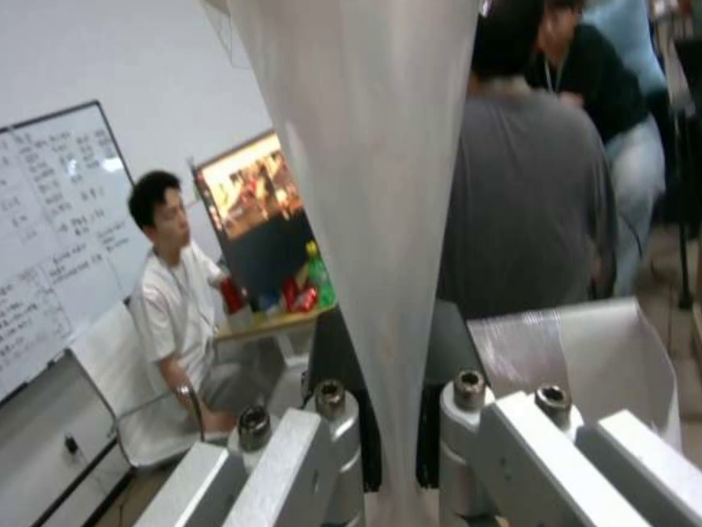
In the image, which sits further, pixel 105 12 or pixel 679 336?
pixel 105 12

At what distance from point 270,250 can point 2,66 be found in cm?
188.3

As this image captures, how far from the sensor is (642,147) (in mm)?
1739

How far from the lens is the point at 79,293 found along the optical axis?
85.00 inches

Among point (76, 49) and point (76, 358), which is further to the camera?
point (76, 49)

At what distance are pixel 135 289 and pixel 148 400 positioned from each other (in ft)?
1.178

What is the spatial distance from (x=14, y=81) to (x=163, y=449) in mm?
1712

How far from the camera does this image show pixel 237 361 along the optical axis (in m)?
1.626

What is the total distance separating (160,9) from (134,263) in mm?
1487

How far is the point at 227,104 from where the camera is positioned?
131.31 inches

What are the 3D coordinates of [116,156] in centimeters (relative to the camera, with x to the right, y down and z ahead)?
(-147.9, -50.4, 245.9)

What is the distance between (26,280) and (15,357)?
0.290 m

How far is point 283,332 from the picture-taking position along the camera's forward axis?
136.5 centimetres

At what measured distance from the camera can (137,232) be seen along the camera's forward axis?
2.510 meters

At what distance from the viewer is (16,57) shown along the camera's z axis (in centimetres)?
209.8

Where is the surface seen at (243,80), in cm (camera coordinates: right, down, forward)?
(-96.2, -122.8, 352.9)

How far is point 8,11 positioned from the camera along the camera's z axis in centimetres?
209.5

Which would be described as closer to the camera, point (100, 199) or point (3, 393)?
point (3, 393)

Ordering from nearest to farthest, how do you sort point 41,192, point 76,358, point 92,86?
point 76,358
point 41,192
point 92,86

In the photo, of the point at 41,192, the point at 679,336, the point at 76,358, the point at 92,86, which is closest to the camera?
the point at 76,358

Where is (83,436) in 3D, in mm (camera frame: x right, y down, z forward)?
(-1555, 754, 2242)

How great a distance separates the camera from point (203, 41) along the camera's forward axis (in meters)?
3.207

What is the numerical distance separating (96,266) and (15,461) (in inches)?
32.83
